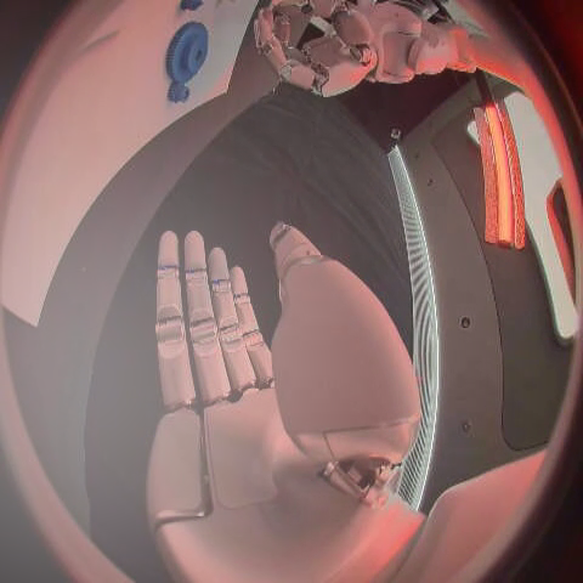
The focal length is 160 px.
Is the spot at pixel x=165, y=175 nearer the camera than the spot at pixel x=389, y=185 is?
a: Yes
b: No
a
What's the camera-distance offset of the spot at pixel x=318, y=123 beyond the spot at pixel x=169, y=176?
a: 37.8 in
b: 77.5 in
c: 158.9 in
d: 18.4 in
a
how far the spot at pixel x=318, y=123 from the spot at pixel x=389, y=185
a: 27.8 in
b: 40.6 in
b
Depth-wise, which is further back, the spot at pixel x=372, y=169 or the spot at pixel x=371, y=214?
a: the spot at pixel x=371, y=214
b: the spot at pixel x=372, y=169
b
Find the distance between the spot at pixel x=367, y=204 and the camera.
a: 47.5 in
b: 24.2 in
a
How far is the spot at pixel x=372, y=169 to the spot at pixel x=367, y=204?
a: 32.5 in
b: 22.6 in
b
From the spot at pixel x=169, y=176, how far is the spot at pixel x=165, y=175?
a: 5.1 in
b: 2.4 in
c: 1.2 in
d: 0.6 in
d
